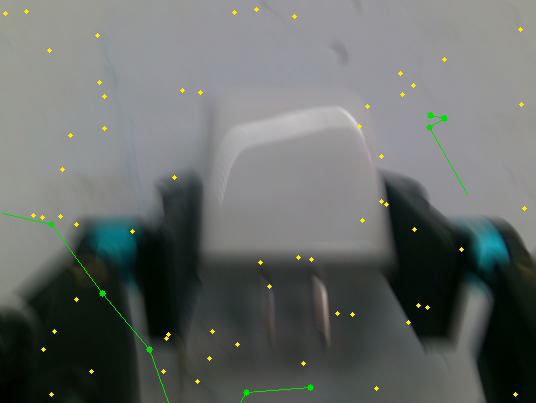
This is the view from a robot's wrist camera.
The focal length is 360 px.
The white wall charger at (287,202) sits 85 millimetres from the camera.
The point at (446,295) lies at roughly 70 millimetres from the camera.
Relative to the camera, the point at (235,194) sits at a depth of 86 millimetres.
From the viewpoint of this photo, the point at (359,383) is 93 millimetres away.
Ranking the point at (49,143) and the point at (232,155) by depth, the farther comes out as the point at (49,143).
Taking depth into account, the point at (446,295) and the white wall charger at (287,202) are 38 millimetres apart.
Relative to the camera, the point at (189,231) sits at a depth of 83 millimetres.
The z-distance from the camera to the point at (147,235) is 70 millimetres.
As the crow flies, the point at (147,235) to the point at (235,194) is 24 millimetres.
